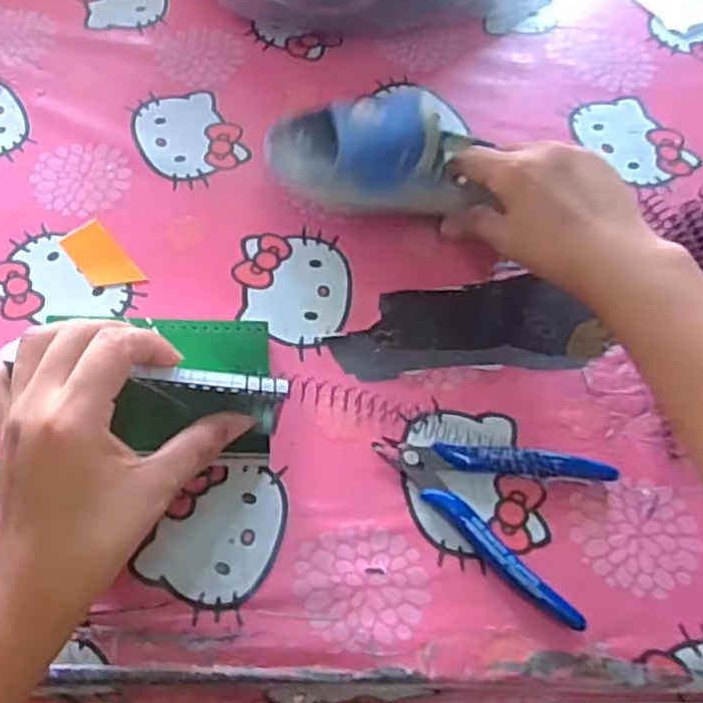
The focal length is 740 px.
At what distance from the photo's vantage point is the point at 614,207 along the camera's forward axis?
0.41m

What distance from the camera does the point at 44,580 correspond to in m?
0.28

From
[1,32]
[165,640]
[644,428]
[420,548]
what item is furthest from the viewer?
[1,32]

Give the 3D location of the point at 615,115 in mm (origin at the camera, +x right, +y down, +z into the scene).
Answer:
(190, -177, 575)

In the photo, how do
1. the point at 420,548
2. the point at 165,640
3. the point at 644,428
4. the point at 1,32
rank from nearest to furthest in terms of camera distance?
the point at 165,640
the point at 420,548
the point at 644,428
the point at 1,32

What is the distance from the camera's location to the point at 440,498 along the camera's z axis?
42.4 cm

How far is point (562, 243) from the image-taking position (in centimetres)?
41.4

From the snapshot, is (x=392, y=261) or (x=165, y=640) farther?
(x=392, y=261)

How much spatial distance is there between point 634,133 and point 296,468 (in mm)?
356

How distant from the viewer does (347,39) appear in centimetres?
57.1

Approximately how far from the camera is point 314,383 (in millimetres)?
442

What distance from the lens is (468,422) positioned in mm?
451

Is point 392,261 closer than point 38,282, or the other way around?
point 38,282

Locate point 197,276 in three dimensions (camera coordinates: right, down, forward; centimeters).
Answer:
(-9.9, -4.8, 46.0)

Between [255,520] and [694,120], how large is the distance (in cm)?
43.9

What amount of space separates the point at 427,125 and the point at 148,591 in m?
0.30

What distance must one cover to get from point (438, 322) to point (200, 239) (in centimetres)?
15.9

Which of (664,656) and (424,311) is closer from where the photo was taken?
(664,656)

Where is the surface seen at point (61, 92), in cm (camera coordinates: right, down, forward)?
(-21.4, -19.1, 50.1)

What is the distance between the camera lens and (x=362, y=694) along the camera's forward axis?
1.434 ft

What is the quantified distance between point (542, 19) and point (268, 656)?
521mm

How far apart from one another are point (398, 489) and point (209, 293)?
0.524 ft

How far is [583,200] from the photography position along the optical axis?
40.8 cm
